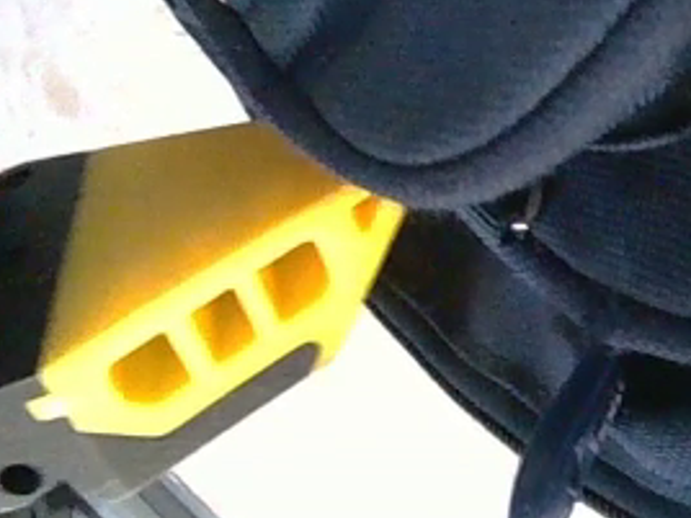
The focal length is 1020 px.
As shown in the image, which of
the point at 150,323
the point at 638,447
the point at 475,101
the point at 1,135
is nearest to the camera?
the point at 475,101

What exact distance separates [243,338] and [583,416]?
0.186 ft

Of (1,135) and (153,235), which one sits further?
(1,135)

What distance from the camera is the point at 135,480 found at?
15.1 cm

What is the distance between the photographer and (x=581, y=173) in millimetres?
110

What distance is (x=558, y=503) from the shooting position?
11.1cm

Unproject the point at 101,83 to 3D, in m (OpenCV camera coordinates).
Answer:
(-0.073, -0.054, 0.324)

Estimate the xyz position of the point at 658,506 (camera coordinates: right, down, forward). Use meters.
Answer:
(0.036, 0.029, 0.114)

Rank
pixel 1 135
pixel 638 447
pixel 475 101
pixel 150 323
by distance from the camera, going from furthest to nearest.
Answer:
pixel 1 135 > pixel 150 323 > pixel 638 447 > pixel 475 101

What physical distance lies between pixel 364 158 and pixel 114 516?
0.29 metres

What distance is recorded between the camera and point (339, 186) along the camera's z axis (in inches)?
5.70

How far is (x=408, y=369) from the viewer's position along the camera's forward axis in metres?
0.23

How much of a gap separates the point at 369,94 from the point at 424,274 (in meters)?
0.06

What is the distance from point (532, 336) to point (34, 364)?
65 mm

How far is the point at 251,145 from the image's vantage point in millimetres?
162

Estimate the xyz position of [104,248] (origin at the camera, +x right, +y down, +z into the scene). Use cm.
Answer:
(-3.5, -0.2, 15.5)

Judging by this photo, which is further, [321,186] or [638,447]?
[321,186]

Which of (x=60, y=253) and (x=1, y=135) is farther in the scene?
(x=1, y=135)

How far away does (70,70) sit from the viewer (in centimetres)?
34.0

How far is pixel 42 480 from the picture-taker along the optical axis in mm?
150

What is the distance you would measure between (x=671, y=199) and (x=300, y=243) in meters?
0.06

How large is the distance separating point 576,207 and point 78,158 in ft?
0.33

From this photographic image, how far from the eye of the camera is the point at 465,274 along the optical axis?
147mm
